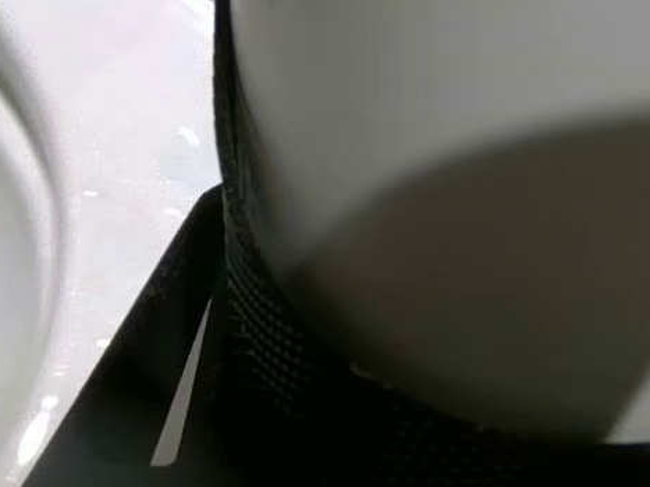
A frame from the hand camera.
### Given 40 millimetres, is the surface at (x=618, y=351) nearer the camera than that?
no

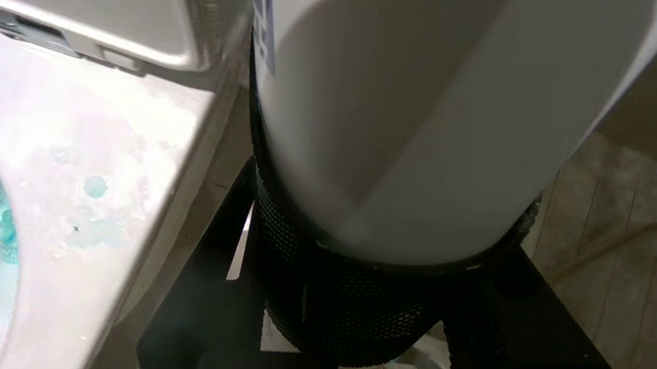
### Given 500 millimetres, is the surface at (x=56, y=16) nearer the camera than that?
yes

